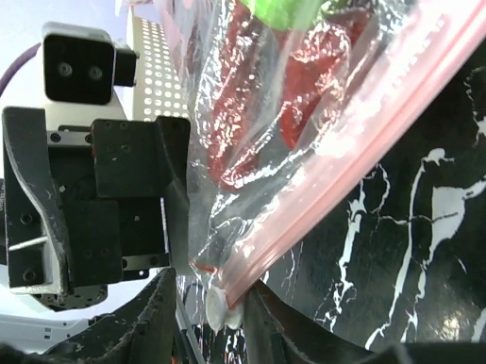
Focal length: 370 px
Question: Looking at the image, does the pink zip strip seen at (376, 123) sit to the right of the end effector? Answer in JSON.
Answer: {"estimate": true}

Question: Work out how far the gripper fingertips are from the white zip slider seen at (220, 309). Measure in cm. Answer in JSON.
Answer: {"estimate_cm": 1.6}

